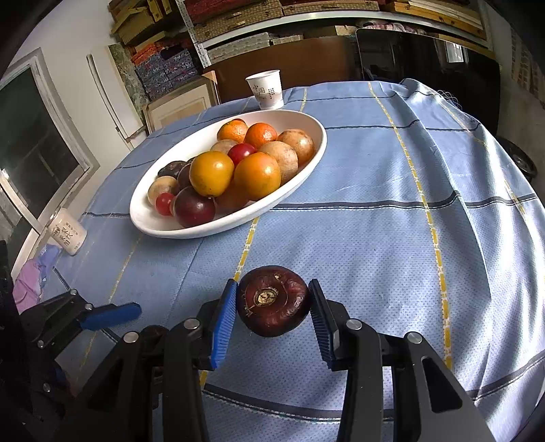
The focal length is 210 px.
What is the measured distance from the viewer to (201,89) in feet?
3.421

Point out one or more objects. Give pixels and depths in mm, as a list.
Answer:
- blue tablecloth (374, 238): 152 mm
- white bowl (307, 170): 167 mm

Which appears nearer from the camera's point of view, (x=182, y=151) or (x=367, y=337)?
(x=367, y=337)

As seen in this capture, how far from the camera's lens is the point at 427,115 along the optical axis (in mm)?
248

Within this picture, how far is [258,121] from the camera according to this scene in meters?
0.305

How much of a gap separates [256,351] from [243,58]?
1.371m

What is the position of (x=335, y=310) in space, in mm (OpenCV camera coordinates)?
(29, 37, 91)

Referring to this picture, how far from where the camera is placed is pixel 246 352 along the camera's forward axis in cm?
12.3

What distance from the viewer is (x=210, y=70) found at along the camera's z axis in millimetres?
989

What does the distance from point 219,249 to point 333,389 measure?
145 mm

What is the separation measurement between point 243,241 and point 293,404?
0.135 m

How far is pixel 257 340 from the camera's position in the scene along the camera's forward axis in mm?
127

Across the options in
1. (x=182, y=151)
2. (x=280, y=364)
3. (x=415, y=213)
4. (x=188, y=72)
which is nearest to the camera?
(x=280, y=364)

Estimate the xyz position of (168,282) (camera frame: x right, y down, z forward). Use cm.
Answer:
(-9.9, 4.7, 17.6)

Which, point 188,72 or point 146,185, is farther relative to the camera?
point 188,72

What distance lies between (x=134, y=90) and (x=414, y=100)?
5.872ft

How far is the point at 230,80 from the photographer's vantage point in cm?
102.6

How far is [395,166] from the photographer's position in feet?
0.641
